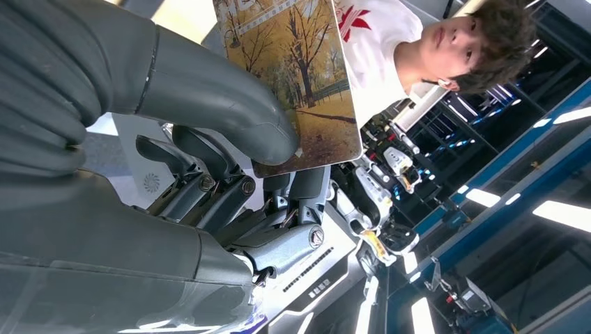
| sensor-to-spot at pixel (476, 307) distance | 6 ft |
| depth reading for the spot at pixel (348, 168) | 7 ft |
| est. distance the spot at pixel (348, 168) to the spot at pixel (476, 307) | 4 ft |
